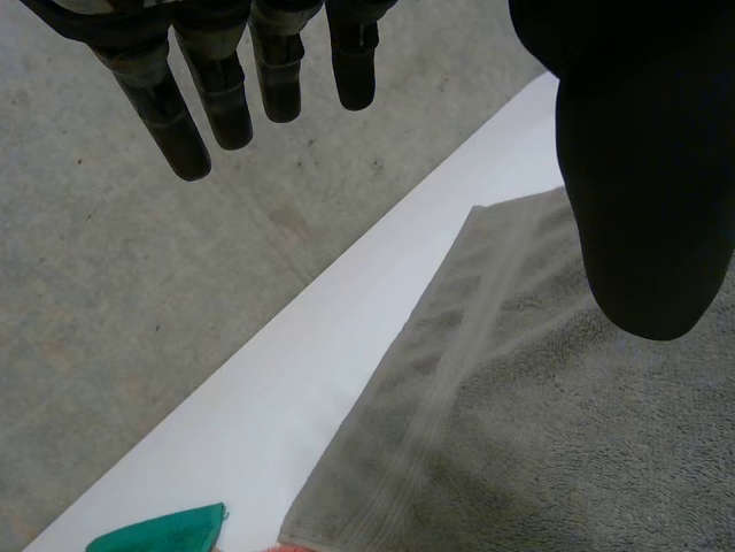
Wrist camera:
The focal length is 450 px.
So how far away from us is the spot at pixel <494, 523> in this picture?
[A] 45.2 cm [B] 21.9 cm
[B]
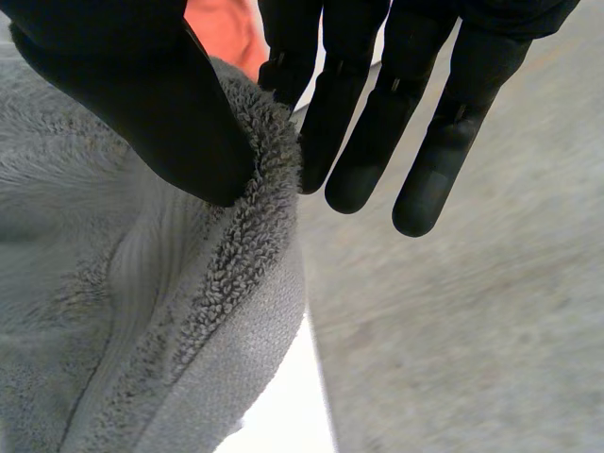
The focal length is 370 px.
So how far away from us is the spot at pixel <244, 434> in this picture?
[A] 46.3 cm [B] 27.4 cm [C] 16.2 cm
[A]
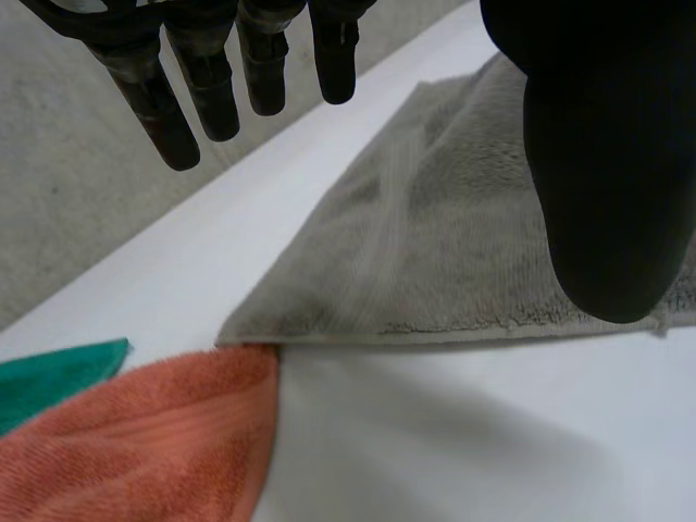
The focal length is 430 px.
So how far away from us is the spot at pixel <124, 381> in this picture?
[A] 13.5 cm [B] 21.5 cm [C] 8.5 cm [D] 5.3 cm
[B]
